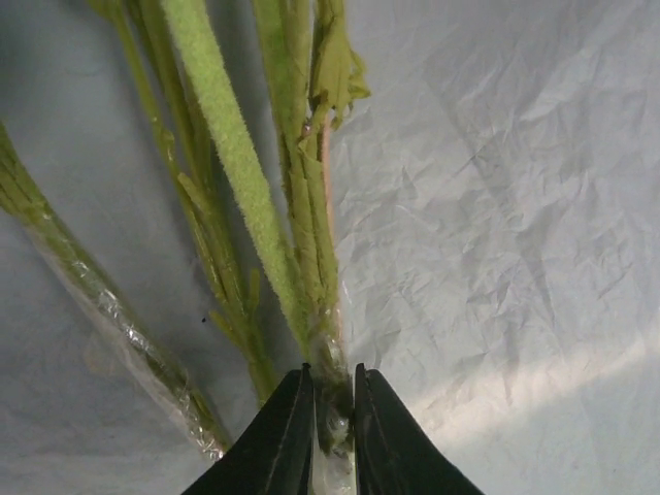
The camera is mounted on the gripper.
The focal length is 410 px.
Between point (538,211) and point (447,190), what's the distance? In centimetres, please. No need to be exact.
3cm.

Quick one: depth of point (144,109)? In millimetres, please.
92mm.

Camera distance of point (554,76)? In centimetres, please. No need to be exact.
11cm.

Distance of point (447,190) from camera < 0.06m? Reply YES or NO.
NO.

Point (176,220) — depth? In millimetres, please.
98mm.

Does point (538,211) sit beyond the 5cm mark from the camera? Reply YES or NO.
YES.

